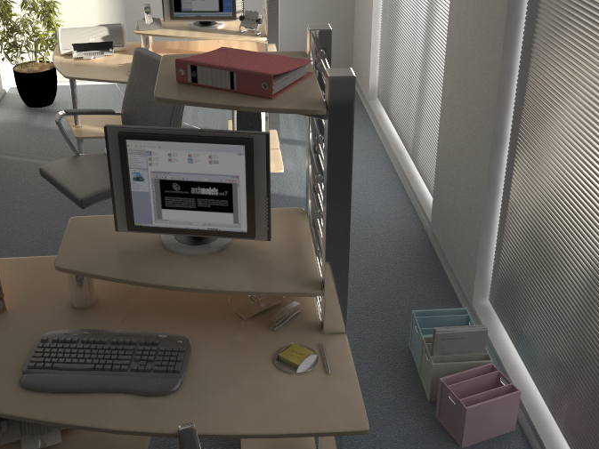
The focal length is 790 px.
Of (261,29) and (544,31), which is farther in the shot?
(261,29)

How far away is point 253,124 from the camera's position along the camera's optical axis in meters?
4.83

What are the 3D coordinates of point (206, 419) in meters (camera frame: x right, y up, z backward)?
(-0.25, -0.52, -2.14)

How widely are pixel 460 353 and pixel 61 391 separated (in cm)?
167

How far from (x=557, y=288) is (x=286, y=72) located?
4.60ft

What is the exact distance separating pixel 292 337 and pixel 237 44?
3210mm

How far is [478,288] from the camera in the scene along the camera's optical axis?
376 cm

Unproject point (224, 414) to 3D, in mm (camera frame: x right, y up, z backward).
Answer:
(-202, -511, -2154)

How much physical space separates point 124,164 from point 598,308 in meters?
1.62

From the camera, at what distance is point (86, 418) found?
2.14 meters

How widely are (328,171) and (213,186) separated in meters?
0.45

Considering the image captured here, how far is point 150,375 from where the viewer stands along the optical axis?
7.43 ft

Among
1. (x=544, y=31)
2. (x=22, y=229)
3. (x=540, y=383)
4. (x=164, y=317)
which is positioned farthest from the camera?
(x=22, y=229)

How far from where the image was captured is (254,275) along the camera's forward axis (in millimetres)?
2466

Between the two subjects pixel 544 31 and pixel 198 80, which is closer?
pixel 198 80

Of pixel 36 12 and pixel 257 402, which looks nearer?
pixel 257 402

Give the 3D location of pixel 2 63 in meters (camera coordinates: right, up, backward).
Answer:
(-2.51, 1.36, -6.54)

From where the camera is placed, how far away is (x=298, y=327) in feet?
8.19

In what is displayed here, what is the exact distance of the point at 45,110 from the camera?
6177 mm

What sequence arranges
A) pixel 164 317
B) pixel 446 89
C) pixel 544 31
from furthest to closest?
pixel 446 89
pixel 544 31
pixel 164 317

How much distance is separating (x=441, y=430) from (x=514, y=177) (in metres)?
1.08

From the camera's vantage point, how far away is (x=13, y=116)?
19.9ft

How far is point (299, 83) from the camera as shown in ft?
7.51
